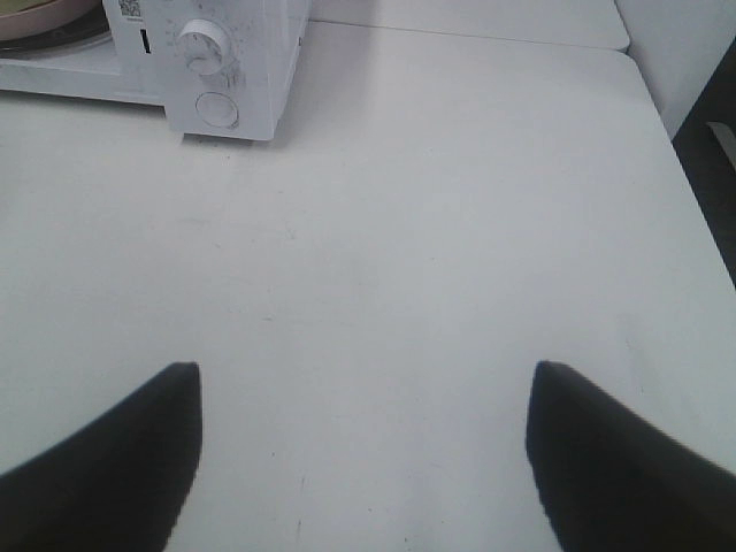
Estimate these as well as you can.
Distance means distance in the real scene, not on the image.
Next, the distance between the spot at pixel <513, 266> and the spot at pixel <664, 308>.
around 11.8 cm
what is distance of the spot at pixel <648, 469> to the camera
around 7.9 cm
What is the depth value of the spot at pixel <213, 101>?
around 48.7 cm
Find the distance between the spot at pixel <213, 101> and the spot at pixel <22, 269>.
around 19.7 cm
